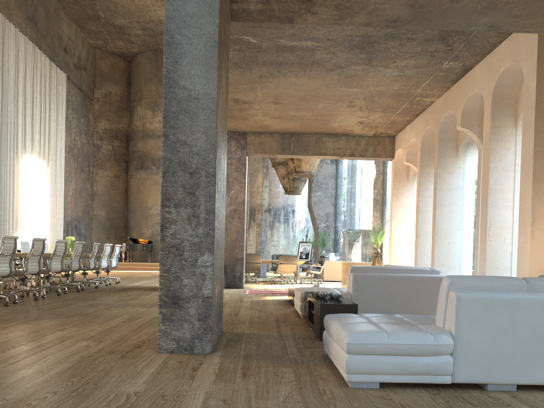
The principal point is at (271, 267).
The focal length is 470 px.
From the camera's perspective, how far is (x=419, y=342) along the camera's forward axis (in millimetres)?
2899

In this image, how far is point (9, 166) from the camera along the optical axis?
643 inches

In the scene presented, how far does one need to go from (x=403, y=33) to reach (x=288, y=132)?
526cm

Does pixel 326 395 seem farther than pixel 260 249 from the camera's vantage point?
No

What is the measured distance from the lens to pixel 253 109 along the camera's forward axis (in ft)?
31.8

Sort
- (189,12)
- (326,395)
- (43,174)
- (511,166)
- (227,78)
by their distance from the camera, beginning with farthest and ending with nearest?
(43,174), (511,166), (227,78), (189,12), (326,395)

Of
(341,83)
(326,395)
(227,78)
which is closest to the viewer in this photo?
(326,395)

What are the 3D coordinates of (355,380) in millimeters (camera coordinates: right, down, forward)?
(523, 710, 2919)

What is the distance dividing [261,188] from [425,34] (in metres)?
11.5

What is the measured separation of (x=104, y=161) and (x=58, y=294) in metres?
18.5

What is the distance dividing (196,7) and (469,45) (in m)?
4.50

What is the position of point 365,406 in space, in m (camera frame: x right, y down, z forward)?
(0.52, 0.77, 2.58)

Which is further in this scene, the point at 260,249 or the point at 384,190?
the point at 384,190

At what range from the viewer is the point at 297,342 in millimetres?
4432

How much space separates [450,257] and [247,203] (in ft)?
35.5

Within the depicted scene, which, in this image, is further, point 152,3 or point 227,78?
point 152,3

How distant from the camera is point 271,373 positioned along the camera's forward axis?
325 centimetres

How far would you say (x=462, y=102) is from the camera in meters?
7.67

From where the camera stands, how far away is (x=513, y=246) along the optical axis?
22.2 ft

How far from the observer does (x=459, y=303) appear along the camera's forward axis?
293 cm

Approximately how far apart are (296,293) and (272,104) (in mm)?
4559

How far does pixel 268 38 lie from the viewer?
651 cm

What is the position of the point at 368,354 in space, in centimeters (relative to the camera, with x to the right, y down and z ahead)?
(60, 54, 291)
